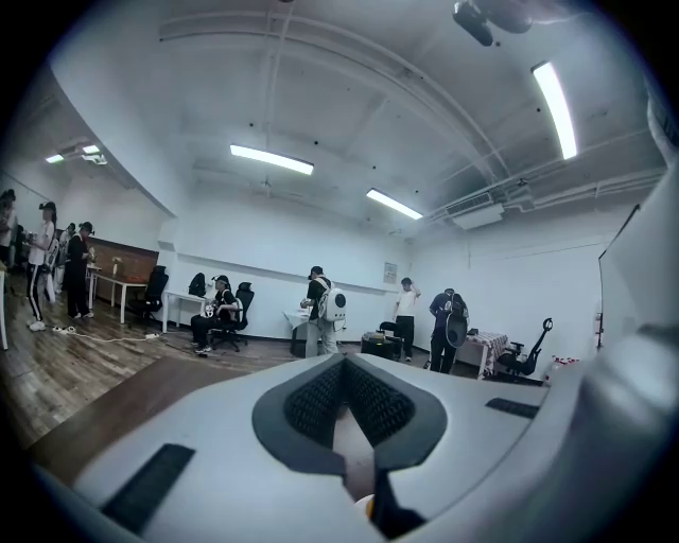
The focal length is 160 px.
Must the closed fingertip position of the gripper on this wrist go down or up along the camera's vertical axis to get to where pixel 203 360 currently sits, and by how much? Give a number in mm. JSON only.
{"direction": "down", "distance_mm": 1236}

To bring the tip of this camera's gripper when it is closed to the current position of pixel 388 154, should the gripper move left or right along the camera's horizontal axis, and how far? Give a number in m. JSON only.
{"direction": "right", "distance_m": 0.807}

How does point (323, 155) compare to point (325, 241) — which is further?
point (325, 241)

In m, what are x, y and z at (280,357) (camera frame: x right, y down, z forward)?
(-1.121, 1.538, 2.591)

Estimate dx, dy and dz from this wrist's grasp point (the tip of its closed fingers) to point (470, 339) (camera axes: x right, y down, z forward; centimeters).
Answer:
(198.5, 99.6, 189.8)

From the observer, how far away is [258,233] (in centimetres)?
340.6

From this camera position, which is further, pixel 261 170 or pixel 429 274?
pixel 429 274

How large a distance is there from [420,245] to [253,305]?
4893 millimetres

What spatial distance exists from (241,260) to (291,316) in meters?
1.775

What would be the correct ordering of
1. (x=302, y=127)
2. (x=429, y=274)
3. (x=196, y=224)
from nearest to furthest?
(x=302, y=127) → (x=196, y=224) → (x=429, y=274)

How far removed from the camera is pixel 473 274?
10.183ft

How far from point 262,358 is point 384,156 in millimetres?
4153

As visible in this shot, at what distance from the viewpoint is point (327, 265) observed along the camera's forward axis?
4.006 meters

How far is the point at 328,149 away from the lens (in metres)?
2.446

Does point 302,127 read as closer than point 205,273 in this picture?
Yes

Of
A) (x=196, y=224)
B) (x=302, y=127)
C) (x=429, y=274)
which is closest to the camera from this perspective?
(x=302, y=127)

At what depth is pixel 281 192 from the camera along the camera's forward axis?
3.420 meters

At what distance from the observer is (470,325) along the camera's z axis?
2.962 metres

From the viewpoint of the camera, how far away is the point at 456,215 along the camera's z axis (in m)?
2.815

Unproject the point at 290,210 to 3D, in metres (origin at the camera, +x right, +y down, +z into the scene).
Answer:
(-1.301, -1.548, 3.713)

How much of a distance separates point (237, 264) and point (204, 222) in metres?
1.287

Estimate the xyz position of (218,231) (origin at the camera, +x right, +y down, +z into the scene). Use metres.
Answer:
(-2.810, -0.931, 3.025)

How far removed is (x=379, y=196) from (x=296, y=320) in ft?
8.702

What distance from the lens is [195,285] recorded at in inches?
100.78

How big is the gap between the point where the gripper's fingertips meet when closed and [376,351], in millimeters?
2862

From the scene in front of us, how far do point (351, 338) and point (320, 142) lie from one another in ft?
14.755

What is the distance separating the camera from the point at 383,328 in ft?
10.834
